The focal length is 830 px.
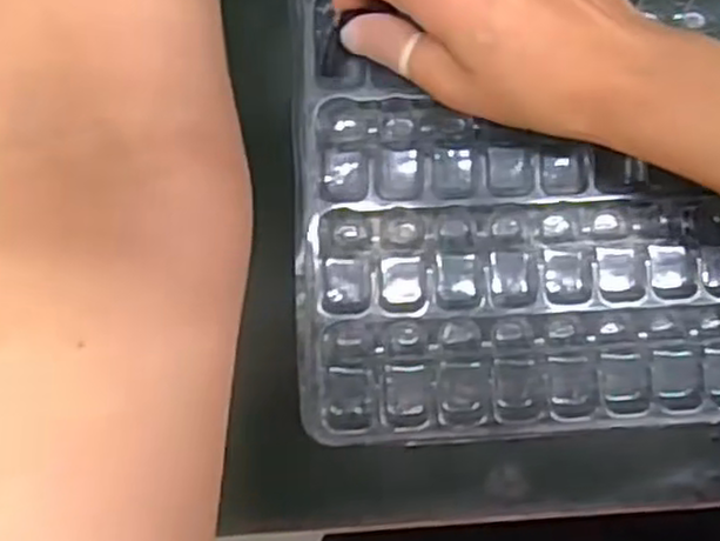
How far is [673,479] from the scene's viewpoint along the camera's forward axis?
39.1cm

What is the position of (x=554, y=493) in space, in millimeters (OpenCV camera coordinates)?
(94, 105, 400)

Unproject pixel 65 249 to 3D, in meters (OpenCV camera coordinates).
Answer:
(-0.067, -0.006, 0.210)

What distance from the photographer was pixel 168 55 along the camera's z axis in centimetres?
24.5

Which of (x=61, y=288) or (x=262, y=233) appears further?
(x=262, y=233)

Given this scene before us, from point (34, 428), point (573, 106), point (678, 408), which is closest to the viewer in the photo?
point (34, 428)

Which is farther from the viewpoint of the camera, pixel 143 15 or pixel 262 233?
pixel 262 233

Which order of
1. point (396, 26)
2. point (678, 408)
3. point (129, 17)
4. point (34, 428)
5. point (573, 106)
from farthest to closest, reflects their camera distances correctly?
point (678, 408), point (396, 26), point (573, 106), point (129, 17), point (34, 428)

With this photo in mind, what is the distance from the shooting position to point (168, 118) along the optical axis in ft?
0.786

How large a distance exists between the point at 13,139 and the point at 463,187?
197mm

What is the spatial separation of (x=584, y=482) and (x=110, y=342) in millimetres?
269

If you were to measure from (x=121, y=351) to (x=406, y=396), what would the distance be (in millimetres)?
194

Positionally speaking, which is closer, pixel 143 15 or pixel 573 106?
pixel 143 15

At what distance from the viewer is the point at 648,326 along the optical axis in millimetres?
380

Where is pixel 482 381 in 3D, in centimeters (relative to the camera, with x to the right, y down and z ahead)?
(5.5, 4.8, 37.1)

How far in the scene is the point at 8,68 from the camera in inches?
8.79

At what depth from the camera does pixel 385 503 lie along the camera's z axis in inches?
15.82

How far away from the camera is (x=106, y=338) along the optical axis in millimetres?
202

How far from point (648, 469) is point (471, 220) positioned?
0.147 meters

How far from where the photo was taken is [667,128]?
27.3cm

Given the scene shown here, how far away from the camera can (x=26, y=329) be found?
0.654ft

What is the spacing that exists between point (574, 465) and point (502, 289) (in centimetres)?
9.7

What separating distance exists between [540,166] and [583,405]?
0.353ft
